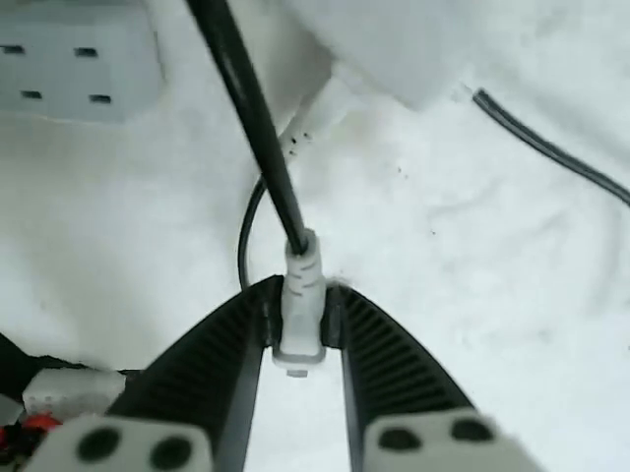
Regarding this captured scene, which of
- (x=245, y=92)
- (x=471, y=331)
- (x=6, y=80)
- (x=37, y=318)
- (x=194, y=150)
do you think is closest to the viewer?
(x=245, y=92)

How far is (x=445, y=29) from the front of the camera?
0.093m

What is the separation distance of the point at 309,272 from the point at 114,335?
0.488 feet

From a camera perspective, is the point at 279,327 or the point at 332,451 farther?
the point at 332,451

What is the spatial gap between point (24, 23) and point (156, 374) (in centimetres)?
9.5

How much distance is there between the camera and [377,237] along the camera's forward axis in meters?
0.162

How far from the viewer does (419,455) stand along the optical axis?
70 millimetres

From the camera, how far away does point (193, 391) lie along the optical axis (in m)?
0.088

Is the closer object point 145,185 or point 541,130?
point 541,130

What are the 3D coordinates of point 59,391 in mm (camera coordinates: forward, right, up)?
(235, -140, -82)

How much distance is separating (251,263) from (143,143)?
0.060 metres

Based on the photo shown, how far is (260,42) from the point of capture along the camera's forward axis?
12.6cm

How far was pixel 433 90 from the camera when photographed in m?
0.101

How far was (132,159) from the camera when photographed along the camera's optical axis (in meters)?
0.157

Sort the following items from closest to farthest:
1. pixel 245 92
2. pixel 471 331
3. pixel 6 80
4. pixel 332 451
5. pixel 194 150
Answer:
1. pixel 245 92
2. pixel 6 80
3. pixel 194 150
4. pixel 471 331
5. pixel 332 451

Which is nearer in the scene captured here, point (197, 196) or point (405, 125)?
point (405, 125)

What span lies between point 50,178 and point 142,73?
2.79 inches

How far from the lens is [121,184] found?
0.164 metres

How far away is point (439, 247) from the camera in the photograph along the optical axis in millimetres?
161

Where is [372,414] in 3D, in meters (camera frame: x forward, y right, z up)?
(0.085, 0.009, -0.034)

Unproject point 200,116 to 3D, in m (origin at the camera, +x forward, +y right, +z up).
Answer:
(0.143, -0.040, 0.039)

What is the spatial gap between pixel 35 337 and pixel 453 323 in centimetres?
21.0

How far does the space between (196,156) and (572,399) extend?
19.4cm
